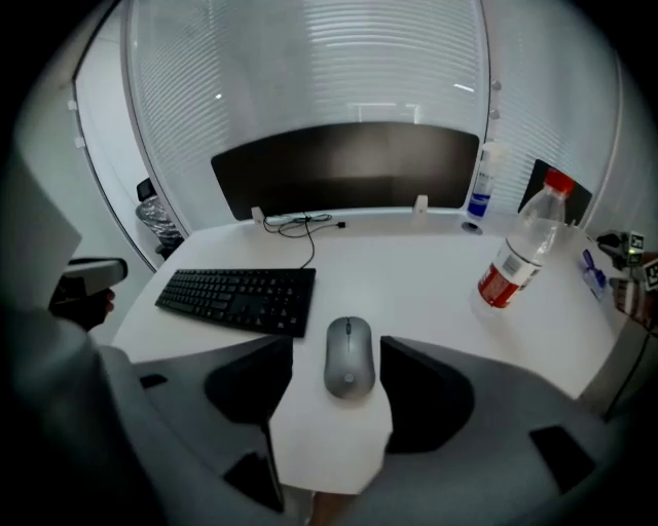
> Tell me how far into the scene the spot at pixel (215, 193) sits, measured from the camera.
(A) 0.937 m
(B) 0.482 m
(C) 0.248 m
(B) 0.482 m
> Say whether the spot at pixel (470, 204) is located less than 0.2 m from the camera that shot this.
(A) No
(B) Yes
(A) No
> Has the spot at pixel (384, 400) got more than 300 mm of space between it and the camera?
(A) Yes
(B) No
(B) No
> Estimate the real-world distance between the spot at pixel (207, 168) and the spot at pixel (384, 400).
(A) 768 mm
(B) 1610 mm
(A) 768 mm
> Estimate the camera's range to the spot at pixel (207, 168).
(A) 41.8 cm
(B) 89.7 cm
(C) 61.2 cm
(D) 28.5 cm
(A) 41.8 cm
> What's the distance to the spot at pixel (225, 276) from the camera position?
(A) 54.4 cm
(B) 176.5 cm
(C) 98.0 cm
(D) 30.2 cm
(D) 30.2 cm
